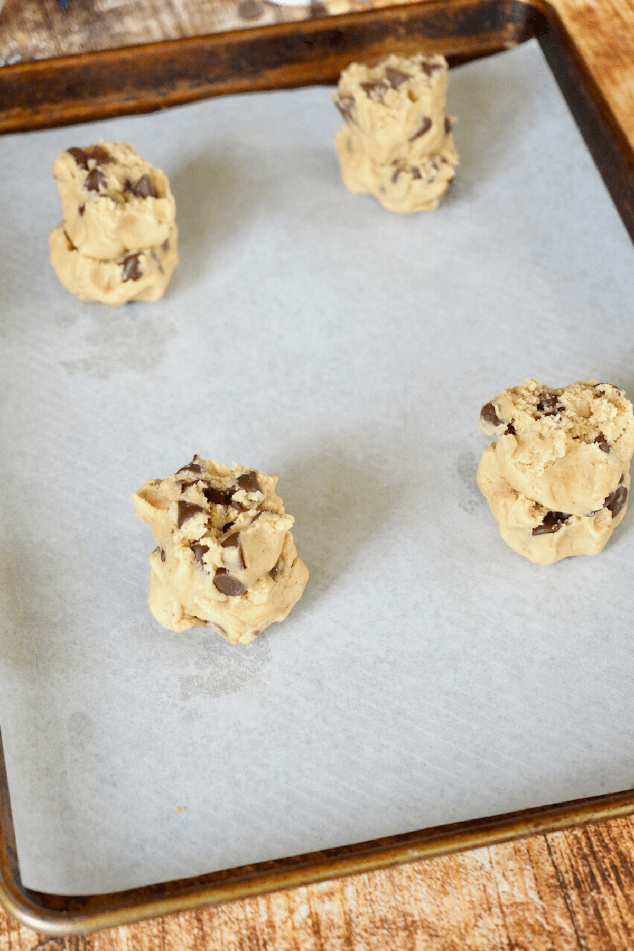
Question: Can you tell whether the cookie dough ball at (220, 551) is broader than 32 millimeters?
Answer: yes

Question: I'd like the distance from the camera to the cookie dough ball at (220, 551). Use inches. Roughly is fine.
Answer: The depth of the cookie dough ball at (220, 551) is 21 inches.

